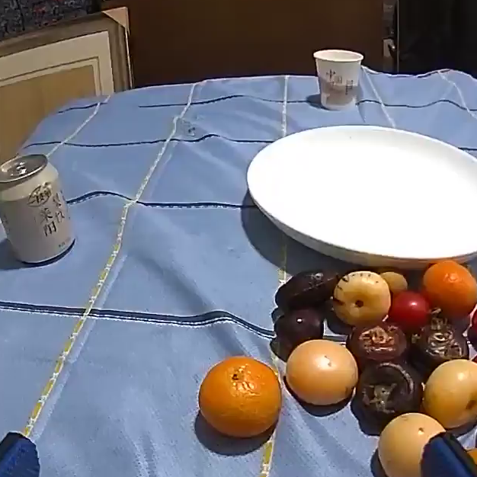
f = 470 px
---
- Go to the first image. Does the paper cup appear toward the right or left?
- right
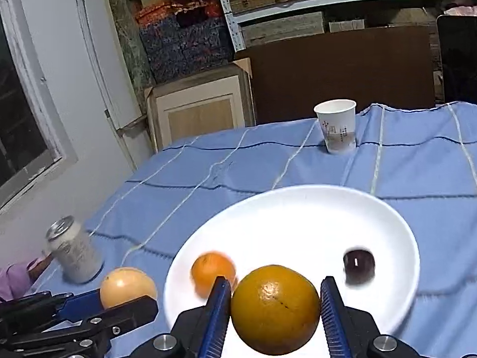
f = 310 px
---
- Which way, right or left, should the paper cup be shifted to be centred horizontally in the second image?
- left
